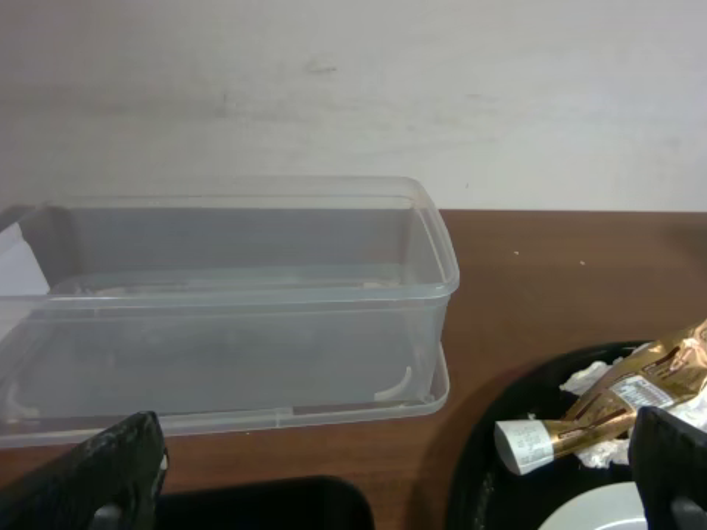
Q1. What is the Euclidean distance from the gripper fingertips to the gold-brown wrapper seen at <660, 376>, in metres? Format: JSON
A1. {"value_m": 0.268}

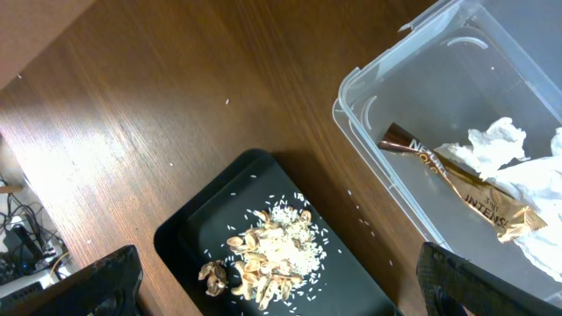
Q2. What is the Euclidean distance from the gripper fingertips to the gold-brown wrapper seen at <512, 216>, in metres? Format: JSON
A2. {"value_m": 0.287}

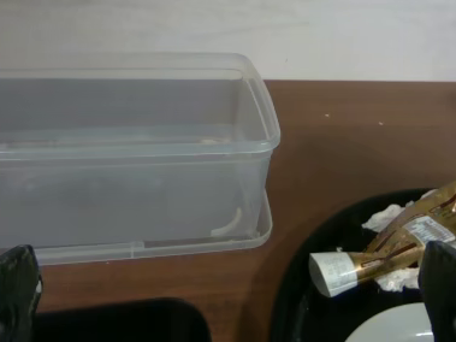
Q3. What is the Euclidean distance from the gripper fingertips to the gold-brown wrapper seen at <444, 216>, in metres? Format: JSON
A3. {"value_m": 0.267}

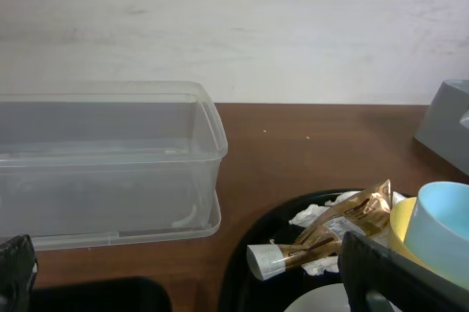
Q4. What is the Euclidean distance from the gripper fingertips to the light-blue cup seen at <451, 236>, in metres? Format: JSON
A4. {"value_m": 0.229}

